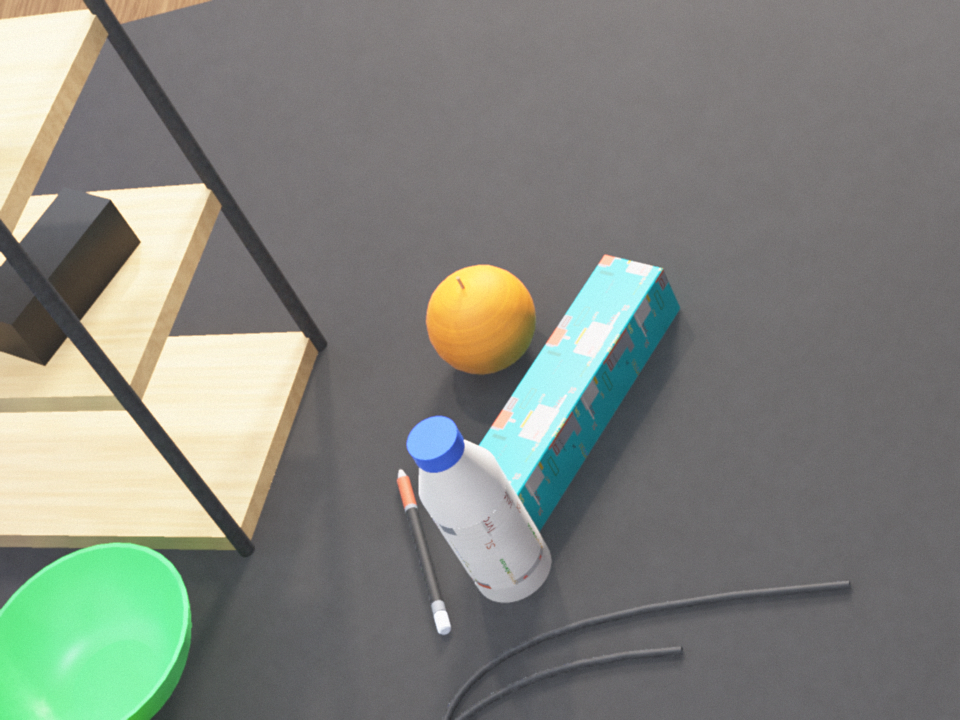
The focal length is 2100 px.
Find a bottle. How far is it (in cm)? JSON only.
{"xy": [478, 512], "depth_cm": 119.5}
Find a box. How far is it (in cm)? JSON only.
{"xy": [580, 381], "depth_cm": 129.4}
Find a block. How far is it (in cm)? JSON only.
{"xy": [71, 261], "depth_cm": 128.2}
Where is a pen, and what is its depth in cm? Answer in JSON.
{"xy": [423, 554], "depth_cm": 129.6}
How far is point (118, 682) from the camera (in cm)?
132.5
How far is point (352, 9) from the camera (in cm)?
168.5
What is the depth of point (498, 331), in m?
1.336
